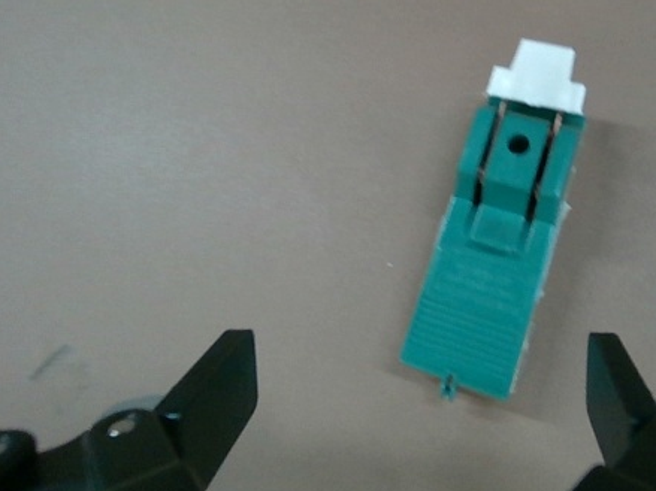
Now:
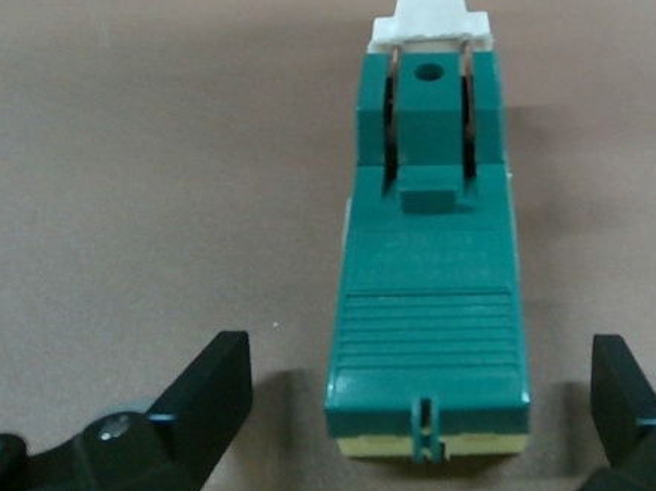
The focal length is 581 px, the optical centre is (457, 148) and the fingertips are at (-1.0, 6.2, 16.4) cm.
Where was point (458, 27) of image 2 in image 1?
[555, 100]
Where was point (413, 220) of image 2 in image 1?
[477, 253]
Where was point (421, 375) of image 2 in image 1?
[451, 361]
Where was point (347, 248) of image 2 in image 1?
[434, 258]
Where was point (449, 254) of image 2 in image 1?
[492, 287]
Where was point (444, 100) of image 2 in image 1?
[520, 176]
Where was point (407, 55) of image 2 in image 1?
[512, 111]
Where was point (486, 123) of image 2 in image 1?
[545, 201]
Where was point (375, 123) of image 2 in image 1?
[469, 179]
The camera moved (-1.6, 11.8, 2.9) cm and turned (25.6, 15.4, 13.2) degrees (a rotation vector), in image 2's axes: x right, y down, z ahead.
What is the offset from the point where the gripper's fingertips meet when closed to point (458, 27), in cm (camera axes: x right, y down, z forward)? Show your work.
Same point in image 1: (555, 100)
Lens distortion: small
With the camera's turn undone = (555, 100) rotated by (-25.6, -15.4, -13.2) degrees = (415, 364)
Disparity in y = 364 - 27 = 337 px
Pixels from centre = 364 - 148 = 216 px
Depth = (focal length * move down - pixels from centre * move ahead) / disparity = (581 * 11.8 - 216 * 2.9) / 337 = (6855.8 - 626.4) / 337 = 6229.4 / 337 = 18.5 cm
Right of the camera = (x - centre x) * depth / focal length = (458 - 457) * 18.5 / 581 = 0.0 cm
Down from the camera = (y - centre y) * depth / focal length = (27 - 148) * 18.5 / 581 = -3.9 cm
From the fingertips = (right, down, depth) - fingertips = (0.0, -3.9, 18.5) - (-1.0, 6.2, 16.4) = (1.0, -10.1, 2.1) cm
Between the fingers? no
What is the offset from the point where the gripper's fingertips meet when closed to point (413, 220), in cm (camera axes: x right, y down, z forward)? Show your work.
Same point in image 1: (477, 253)
Lens distortion: small
With the camera's turn undone = (477, 253) rotated by (-25.6, -15.4, -13.2) degrees = (369, 584)
Disparity in y = 584 - 220 = 364 px
Pixels from centre = 584 - 148 = 436 px
Depth = (focal length * move down - pixels from centre * move ahead) / disparity = (581 * 11.8 - 436 * 2.9) / 364 = (6855.8 - 1264.4) / 364 = 5591.4 / 364 = 15.4 cm
Right of the camera = (x - centre x) * depth / focal length = (413 - 457) * 15.4 / 581 = -1.2 cm
Down from the camera = (y - centre y) * depth / focal length = (220 - 148) * 15.4 / 581 = 1.9 cm
From the fingertips = (right, down, depth) - fingertips = (-1.2, 1.9, 15.4) - (-1.0, 6.2, 16.4) = (-0.2, -4.3, -1.0) cm
Between the fingers? no
